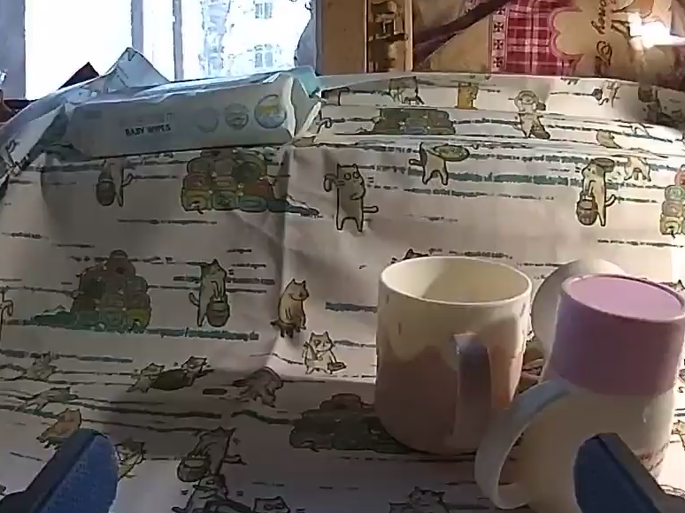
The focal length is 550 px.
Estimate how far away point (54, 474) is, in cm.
8.1
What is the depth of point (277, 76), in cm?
39.9
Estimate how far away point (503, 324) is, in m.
0.253
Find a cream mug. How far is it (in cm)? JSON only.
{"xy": [450, 339], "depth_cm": 25.4}
